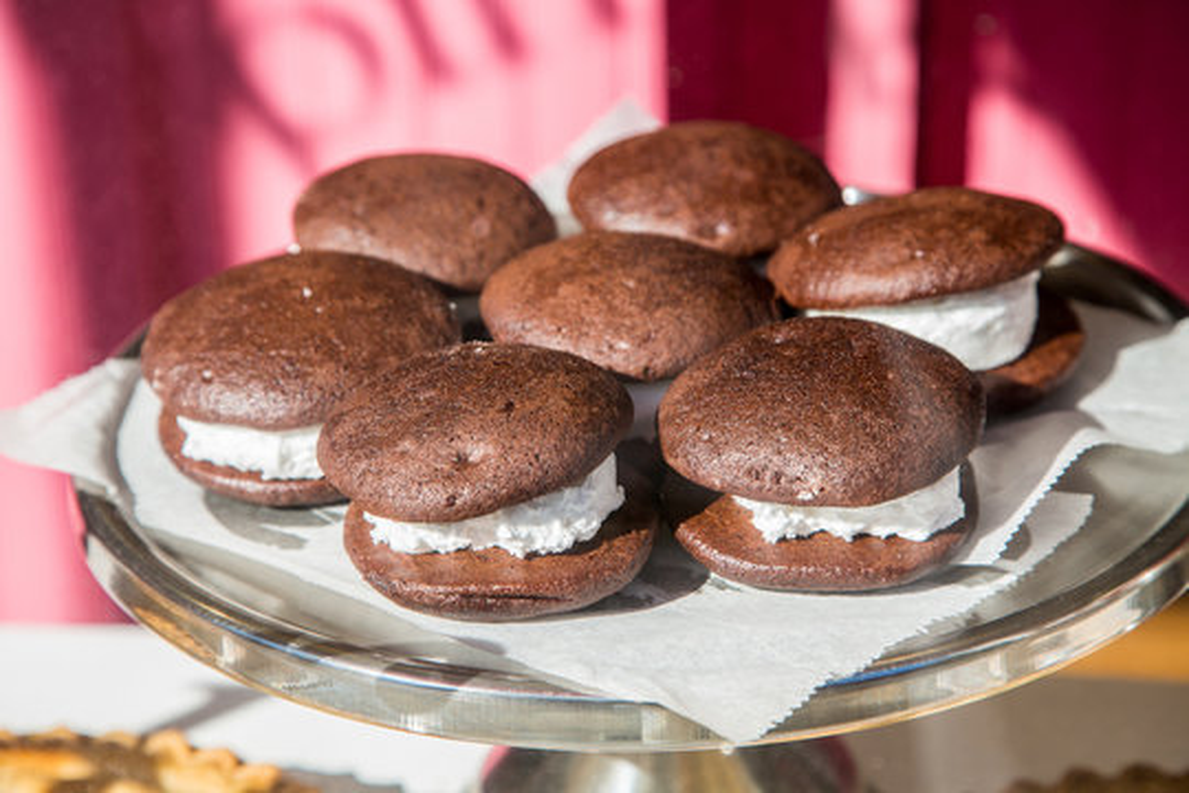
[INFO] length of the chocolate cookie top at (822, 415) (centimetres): 9
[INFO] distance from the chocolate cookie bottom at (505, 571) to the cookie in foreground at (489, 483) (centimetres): 3
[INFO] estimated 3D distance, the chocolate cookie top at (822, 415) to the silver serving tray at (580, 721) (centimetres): 11
